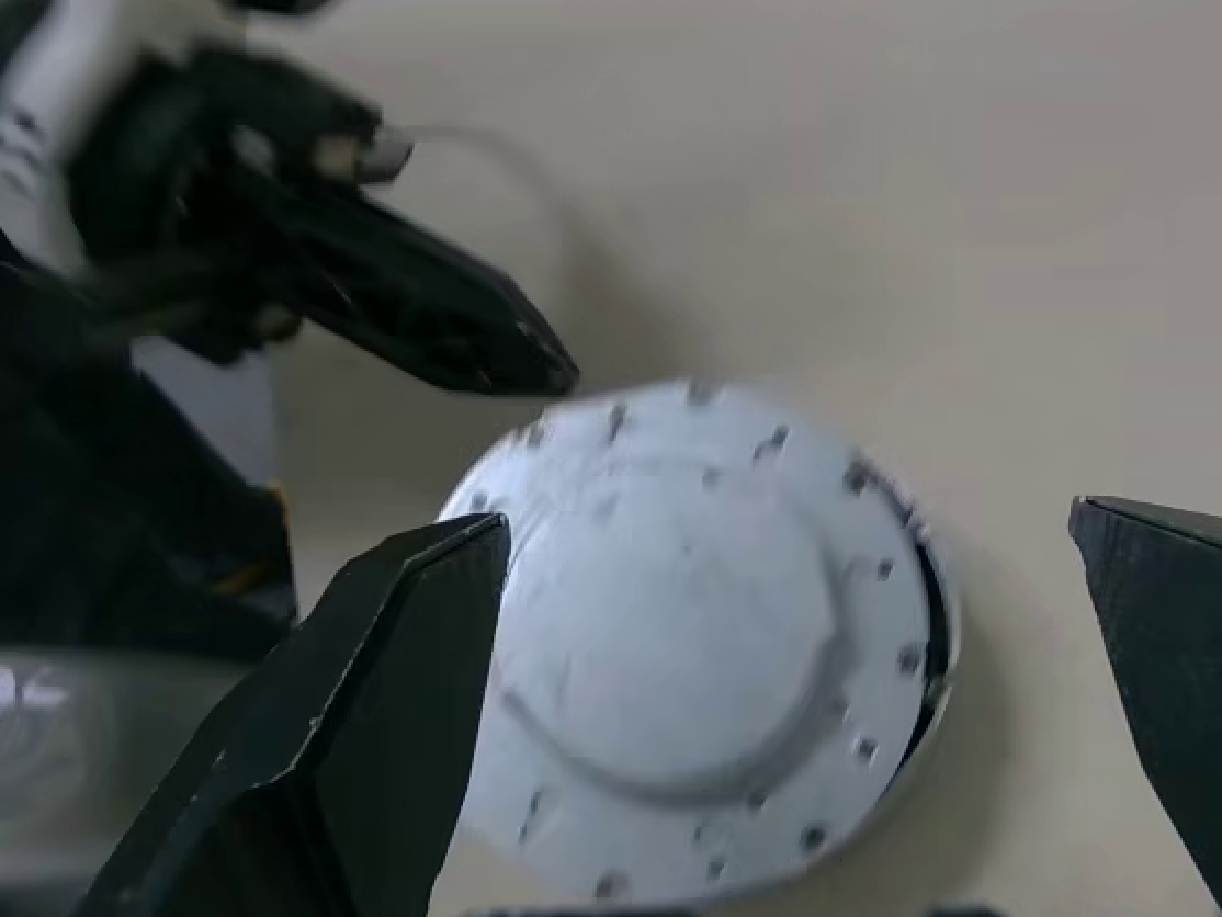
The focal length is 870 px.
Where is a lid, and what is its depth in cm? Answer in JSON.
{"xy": [714, 641], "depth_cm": 14.1}
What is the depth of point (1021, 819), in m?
0.163
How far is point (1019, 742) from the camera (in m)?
0.170
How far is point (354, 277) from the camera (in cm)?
18.8
